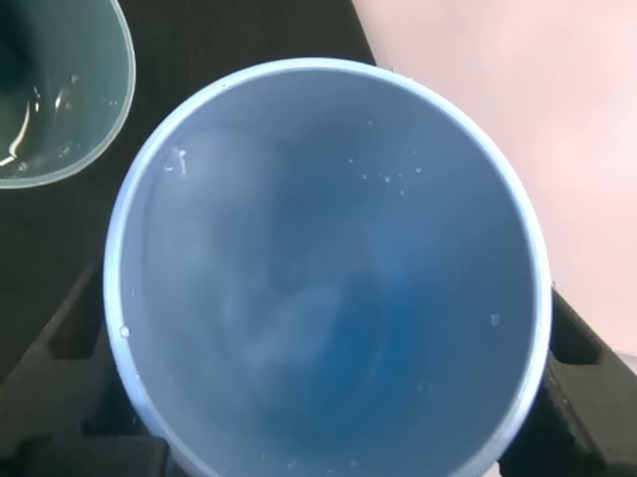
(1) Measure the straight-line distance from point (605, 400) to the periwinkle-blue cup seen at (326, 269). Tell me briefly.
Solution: Close to 68 millimetres.
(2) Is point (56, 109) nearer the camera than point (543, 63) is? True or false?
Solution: true
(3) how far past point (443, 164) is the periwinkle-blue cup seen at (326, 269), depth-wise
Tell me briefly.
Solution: It's 32 millimetres farther away.
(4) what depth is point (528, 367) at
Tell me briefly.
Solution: I'd estimate 77 millimetres.
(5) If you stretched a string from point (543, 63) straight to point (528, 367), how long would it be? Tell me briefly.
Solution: Looks like 326 millimetres.
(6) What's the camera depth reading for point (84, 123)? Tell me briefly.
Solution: Roughly 147 millimetres.
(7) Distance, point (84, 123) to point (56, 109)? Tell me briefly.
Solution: That's roughly 36 millimetres.
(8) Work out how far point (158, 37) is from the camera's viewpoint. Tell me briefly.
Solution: Point (158, 37) sits about 242 millimetres away.
